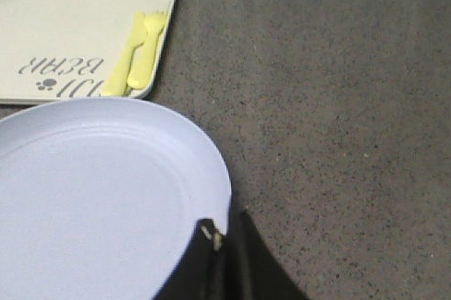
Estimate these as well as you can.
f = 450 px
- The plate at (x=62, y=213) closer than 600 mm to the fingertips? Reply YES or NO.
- YES
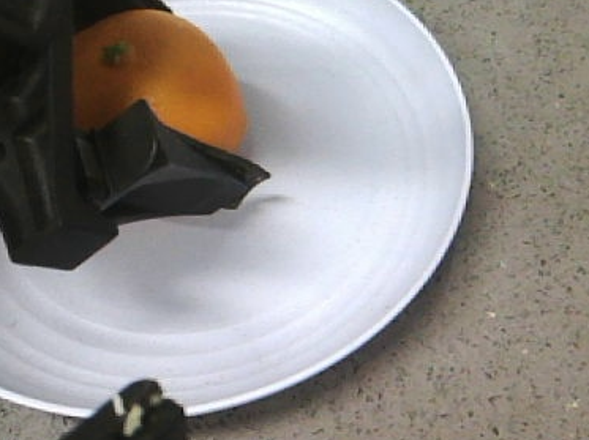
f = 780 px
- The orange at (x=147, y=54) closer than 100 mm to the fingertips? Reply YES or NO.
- NO
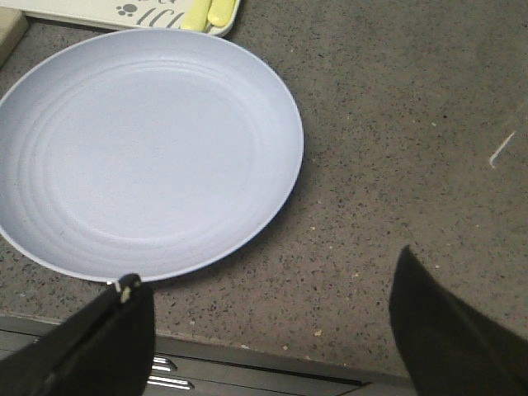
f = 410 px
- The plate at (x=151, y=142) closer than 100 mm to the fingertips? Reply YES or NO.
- NO
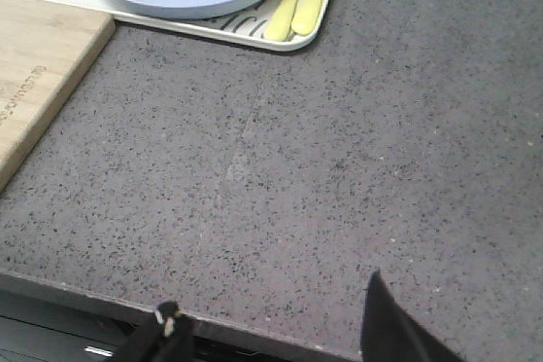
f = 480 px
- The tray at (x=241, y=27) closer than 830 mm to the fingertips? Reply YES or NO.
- YES
